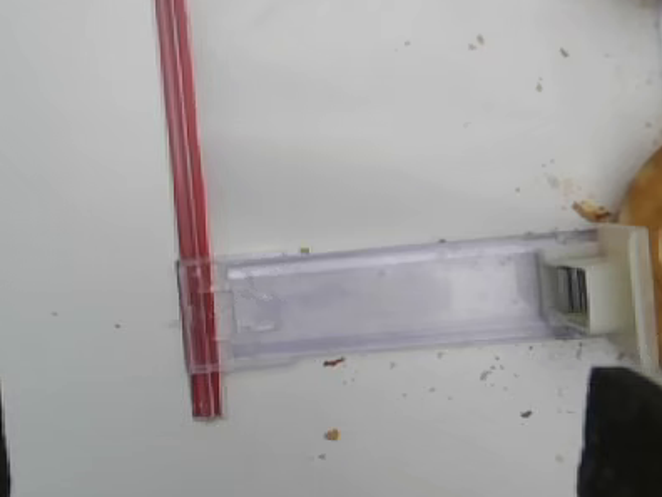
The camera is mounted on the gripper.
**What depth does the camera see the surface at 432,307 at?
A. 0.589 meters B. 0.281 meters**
B. 0.281 meters

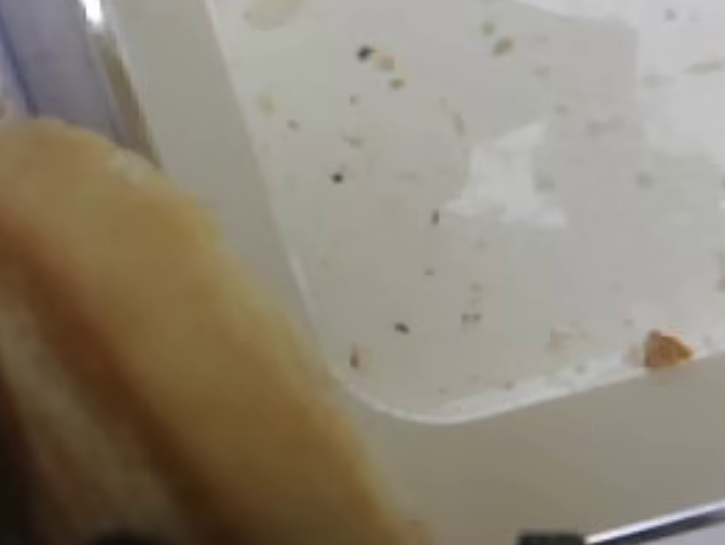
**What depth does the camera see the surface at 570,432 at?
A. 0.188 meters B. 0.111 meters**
A. 0.188 meters

